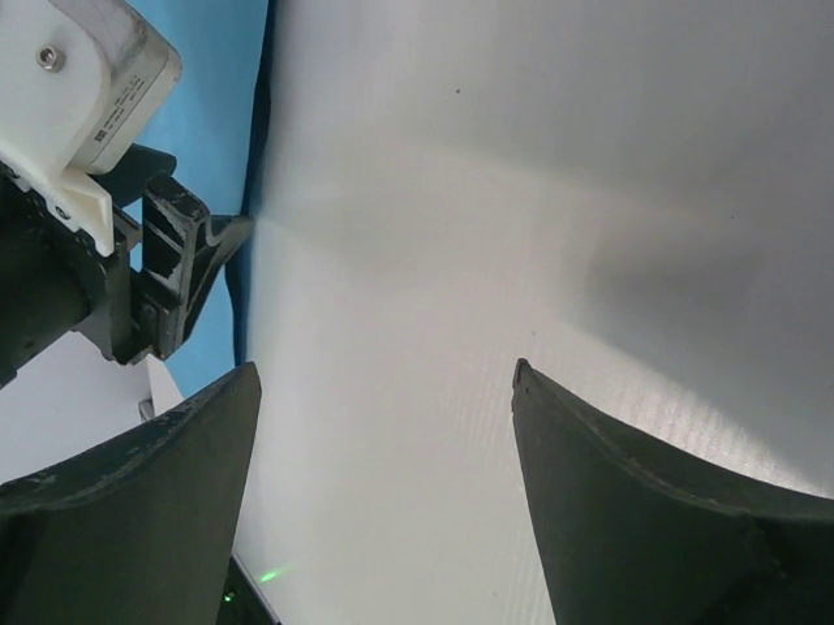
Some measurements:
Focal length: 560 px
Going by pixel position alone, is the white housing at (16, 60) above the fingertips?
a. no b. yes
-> b.
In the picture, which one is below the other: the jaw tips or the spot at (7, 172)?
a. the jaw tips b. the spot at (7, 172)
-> a.
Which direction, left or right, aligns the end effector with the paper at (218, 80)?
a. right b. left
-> b.
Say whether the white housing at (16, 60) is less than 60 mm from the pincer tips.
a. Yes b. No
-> b.
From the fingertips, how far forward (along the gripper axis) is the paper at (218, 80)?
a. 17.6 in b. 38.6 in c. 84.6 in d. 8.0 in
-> d.
